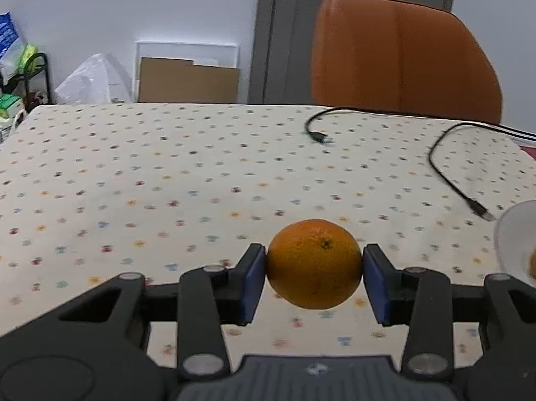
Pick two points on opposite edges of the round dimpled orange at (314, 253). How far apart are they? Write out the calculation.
True span ≈ 3.5 cm
Edge pixels: (314, 219), (314, 310)
Span in the image = 310 - 219 = 91 px
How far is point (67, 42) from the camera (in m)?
1.399
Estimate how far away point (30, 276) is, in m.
0.199
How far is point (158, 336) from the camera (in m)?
0.191
